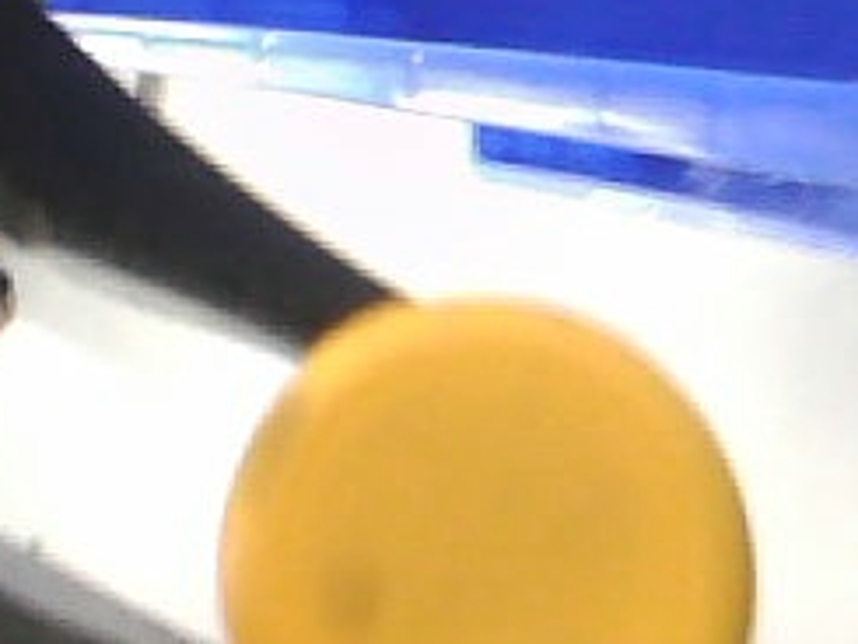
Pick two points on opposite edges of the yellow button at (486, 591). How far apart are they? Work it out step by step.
Physical span ≈ 3.4 cm
Opposite edges: (225, 591), (751, 591)
Apparent span = 751 - 225 = 526 px
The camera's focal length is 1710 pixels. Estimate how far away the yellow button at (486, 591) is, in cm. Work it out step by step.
Distance = focal length × physical span / apparent span = 1710 × 3.4 / 526 = 11.1 cm
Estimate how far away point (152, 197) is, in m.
0.160
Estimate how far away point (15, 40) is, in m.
0.170
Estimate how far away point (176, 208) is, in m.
0.158
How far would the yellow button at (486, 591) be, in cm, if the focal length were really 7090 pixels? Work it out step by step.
Distance = focal length × physical span / apparent span = 7090 × 3.4 / 526 = 45.8 cm
